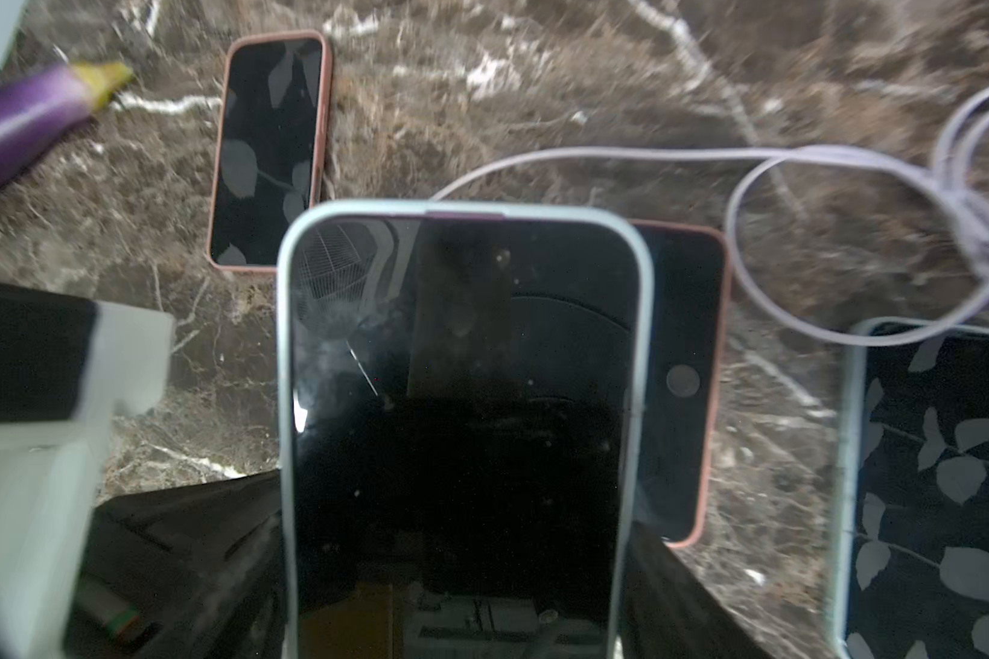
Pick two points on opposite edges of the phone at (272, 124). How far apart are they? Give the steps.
Physical size ≈ 15.3 cm
Endpoints: (257, 270), (283, 33)
Apparent size = √((283 - 257)² + (270 - 33)²) = 238 px
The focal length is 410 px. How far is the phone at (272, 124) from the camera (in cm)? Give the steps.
Distance = focal length · physical size / apparent size = 410 · 15.3 / 238 = 26.4 cm
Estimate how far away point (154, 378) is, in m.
0.111
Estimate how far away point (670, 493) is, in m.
0.201
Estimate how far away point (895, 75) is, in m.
0.211
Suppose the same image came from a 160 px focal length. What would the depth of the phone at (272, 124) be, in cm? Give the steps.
Distance = focal length · physical size / apparent size = 160 · 15.3 / 238 = 10.3 cm
